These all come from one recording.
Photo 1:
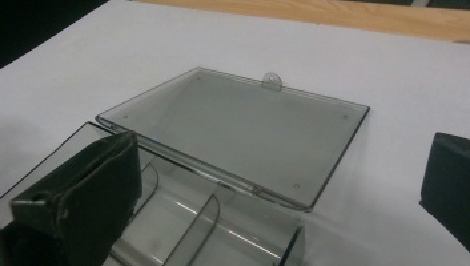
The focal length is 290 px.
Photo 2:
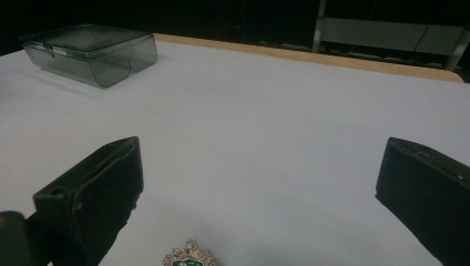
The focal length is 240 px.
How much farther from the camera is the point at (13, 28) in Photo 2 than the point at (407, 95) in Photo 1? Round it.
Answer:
0.45m.
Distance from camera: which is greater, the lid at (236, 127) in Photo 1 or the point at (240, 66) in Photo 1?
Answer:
The point at (240, 66) in Photo 1.
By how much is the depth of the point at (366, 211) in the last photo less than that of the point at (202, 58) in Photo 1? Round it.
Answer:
0.15m.
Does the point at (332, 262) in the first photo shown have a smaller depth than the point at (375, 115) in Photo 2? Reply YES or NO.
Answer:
YES.
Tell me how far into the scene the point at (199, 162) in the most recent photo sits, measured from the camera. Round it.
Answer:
0.23m.
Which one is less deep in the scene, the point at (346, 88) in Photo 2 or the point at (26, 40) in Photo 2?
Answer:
The point at (346, 88) in Photo 2.
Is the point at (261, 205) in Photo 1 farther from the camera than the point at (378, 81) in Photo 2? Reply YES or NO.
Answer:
NO.
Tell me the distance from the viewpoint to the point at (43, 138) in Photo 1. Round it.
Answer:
0.30m.
